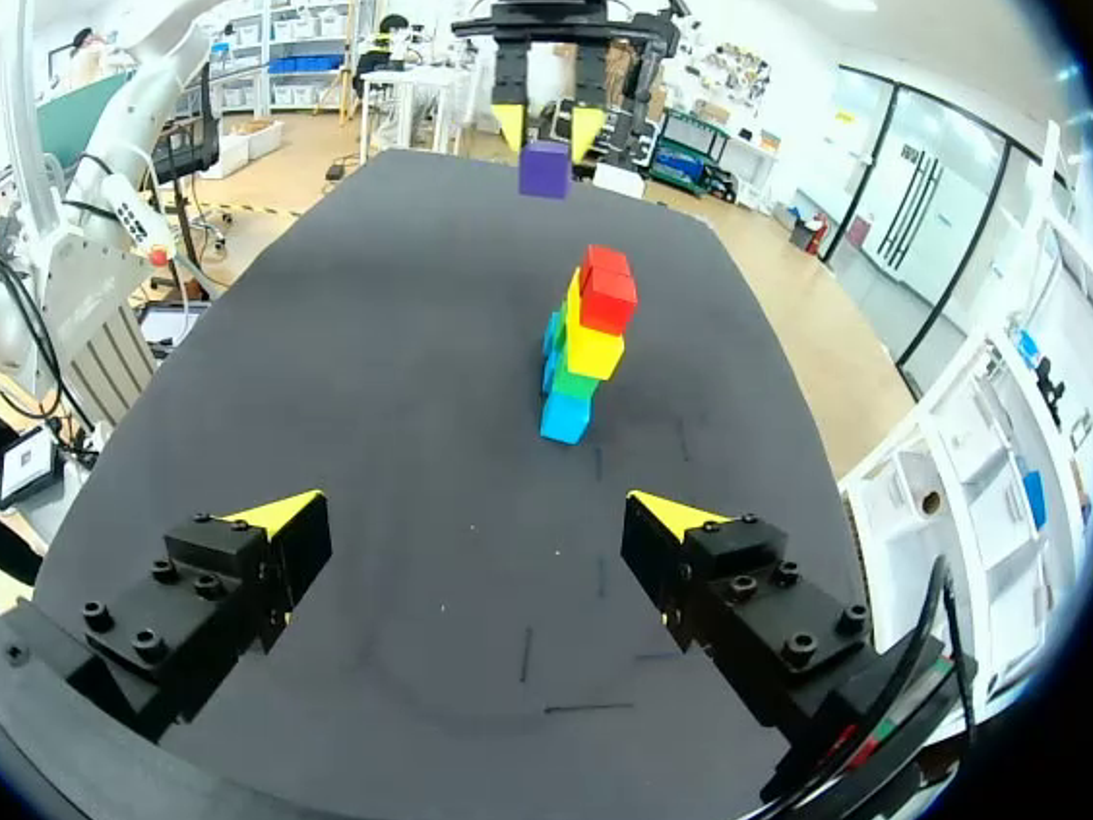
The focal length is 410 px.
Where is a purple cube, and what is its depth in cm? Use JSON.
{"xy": [545, 173], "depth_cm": 23.4}
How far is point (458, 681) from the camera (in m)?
0.173
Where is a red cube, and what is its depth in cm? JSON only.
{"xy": [609, 295], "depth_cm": 24.8}
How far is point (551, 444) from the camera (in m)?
0.303
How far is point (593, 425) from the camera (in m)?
0.324
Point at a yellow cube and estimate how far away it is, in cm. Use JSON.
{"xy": [597, 349], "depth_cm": 26.3}
